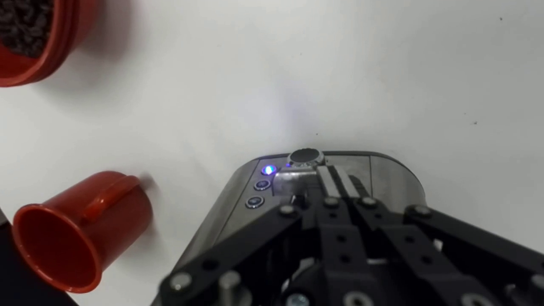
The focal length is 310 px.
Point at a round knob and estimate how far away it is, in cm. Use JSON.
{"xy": [307, 157], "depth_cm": 20.0}
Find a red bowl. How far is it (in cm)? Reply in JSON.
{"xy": [36, 69], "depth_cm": 22.4}
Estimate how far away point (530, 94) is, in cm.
20.2
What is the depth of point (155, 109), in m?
0.288
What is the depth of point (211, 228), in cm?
20.4
